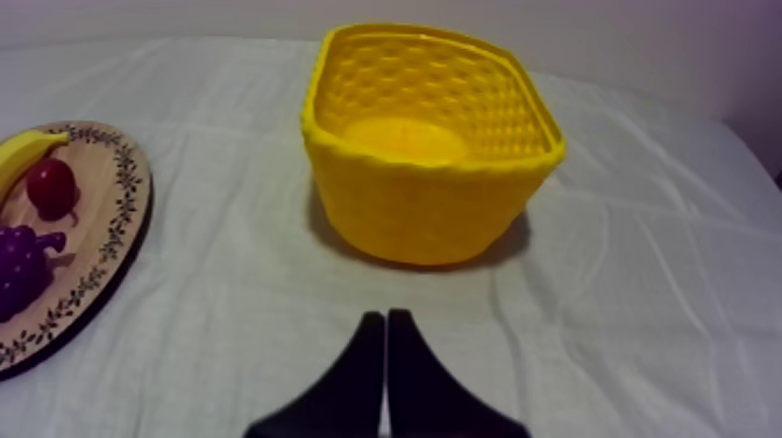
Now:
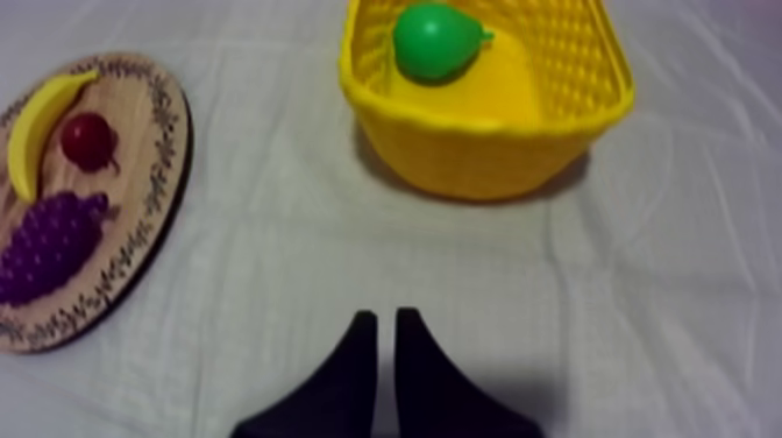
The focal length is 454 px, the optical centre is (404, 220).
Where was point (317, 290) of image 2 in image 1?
[266, 344]
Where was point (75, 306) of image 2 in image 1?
[15, 341]
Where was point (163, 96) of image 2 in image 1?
[129, 161]
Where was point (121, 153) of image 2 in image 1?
[82, 207]
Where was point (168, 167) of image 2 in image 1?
[127, 221]
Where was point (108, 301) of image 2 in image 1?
[51, 338]
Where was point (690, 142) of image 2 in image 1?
[625, 216]
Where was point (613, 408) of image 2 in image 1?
out of view
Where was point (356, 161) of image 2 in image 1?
[308, 232]
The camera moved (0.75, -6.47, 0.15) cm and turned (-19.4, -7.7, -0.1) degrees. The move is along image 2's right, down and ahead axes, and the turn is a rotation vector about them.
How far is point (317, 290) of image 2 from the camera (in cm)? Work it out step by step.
Same point in image 1: (266, 344)
Lens distortion: too large to triangulate
Estimated depth: about 29.6 cm
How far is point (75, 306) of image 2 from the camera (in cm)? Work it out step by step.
Same point in image 1: (15, 341)
Lens distortion: too large to triangulate
Estimated depth: about 26.8 cm
